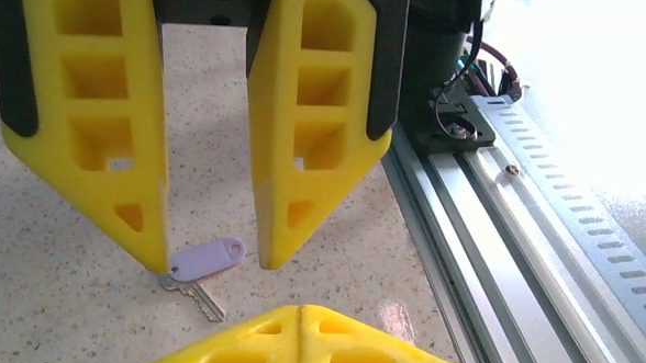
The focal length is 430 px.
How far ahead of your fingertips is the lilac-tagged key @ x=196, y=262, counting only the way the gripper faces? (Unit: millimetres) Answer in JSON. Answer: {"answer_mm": 141}
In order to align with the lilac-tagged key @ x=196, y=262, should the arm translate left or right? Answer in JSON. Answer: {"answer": "left"}
